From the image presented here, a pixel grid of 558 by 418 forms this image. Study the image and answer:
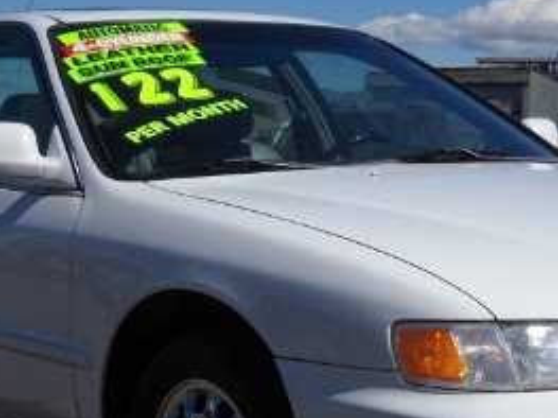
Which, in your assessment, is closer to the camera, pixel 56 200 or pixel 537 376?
pixel 537 376

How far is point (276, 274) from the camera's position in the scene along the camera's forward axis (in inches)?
129

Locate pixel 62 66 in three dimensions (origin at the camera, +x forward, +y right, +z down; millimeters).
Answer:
(4331, -610, -401)

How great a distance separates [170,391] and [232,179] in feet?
2.09

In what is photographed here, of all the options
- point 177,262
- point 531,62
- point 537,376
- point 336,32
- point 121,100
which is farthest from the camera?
point 531,62

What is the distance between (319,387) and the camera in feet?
10.3

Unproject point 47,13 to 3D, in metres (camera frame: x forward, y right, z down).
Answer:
(4.71, -0.71, -0.60)

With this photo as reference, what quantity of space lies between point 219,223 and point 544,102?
23.7 m

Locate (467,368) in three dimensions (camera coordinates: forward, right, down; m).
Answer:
(2.97, 0.37, 0.31)

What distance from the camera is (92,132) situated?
13.5 feet

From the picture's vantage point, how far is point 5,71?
469 cm

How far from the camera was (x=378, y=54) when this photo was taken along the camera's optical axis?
5077 mm

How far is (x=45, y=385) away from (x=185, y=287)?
2.40 ft

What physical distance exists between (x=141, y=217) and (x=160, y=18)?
3.67 ft

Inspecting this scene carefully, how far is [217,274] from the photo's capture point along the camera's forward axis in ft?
11.2

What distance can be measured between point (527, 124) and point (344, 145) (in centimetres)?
109

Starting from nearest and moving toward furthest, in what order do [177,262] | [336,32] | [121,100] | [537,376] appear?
1. [537,376]
2. [177,262]
3. [121,100]
4. [336,32]

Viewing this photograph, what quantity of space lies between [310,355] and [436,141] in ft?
5.03

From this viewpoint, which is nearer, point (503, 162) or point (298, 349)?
point (298, 349)

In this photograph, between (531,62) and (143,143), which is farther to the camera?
(531,62)

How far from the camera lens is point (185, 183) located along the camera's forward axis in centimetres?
389

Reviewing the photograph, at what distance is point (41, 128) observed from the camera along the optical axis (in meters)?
4.42

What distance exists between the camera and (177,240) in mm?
3593
